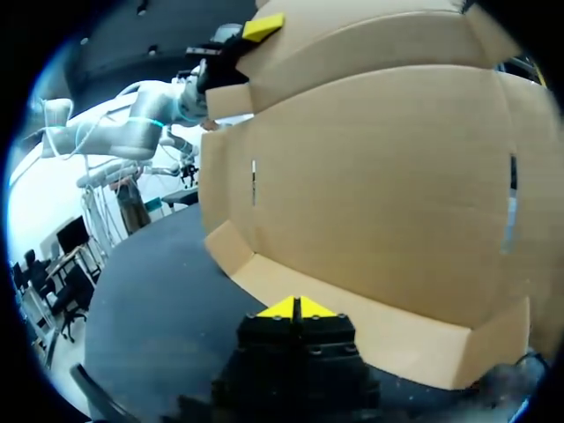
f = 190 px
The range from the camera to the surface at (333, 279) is 13 cm.
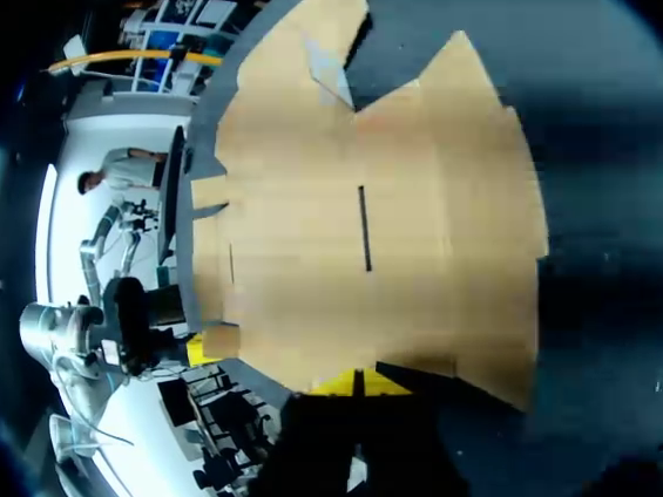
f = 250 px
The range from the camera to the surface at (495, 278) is 8 cm.
